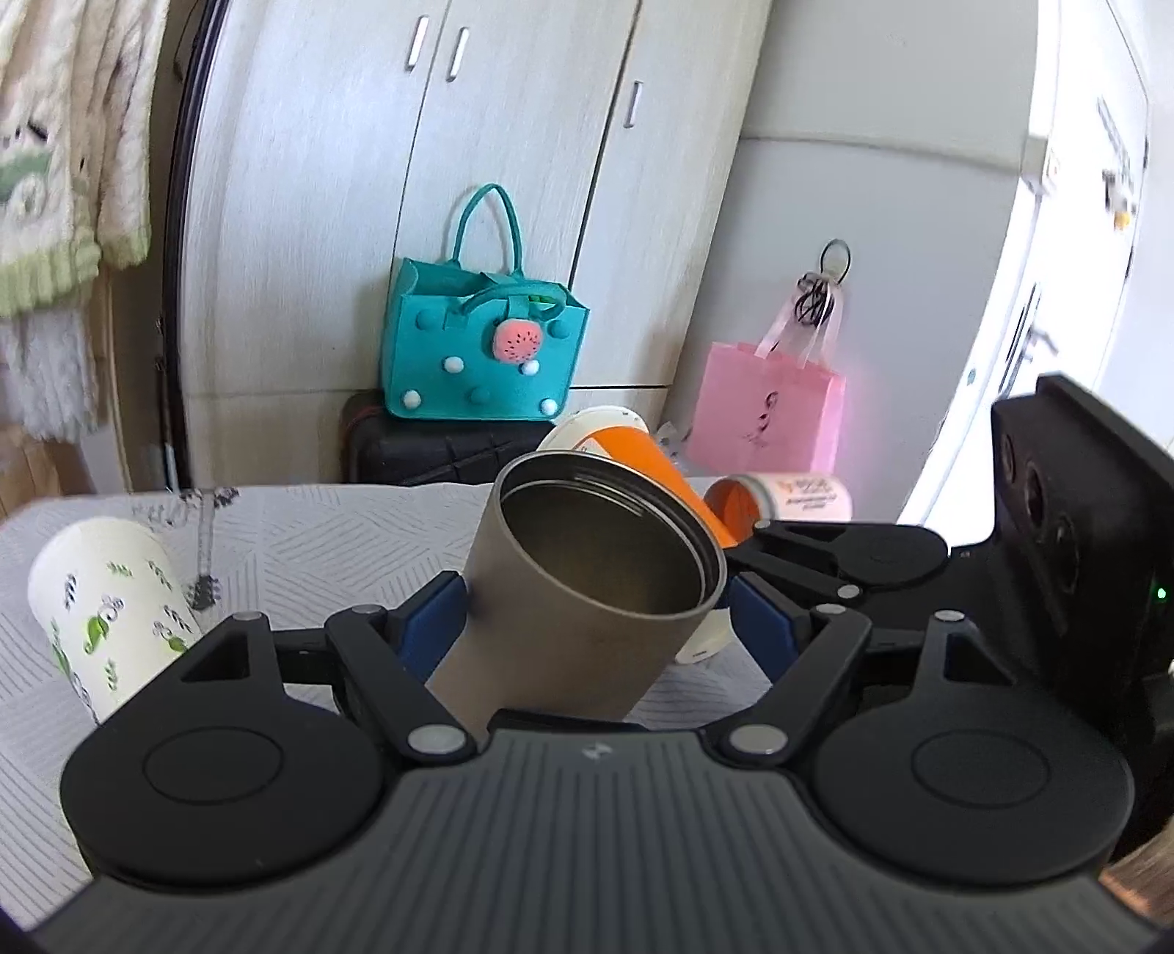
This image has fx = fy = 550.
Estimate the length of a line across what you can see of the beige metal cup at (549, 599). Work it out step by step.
Physical size ≈ 6.3 cm
Opposite edges: (464, 570), (683, 645)
Size in the image = √((683 - 464)² + (645 - 570)²) = 231 px
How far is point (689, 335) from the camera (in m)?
1.26
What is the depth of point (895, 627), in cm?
13.4
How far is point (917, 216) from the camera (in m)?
0.74
